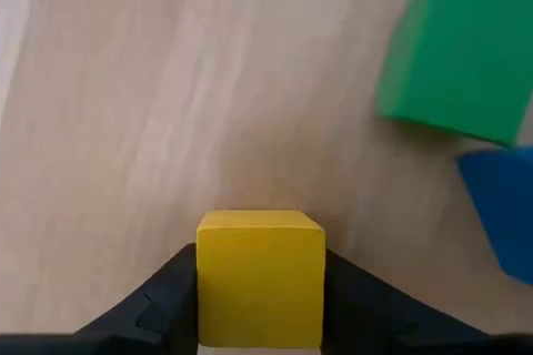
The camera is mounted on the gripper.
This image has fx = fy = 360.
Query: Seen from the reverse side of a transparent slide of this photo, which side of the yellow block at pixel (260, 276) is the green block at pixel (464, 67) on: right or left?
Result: left
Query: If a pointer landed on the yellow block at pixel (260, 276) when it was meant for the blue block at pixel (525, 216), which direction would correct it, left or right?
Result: right
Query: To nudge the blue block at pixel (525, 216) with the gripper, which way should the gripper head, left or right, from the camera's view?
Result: right
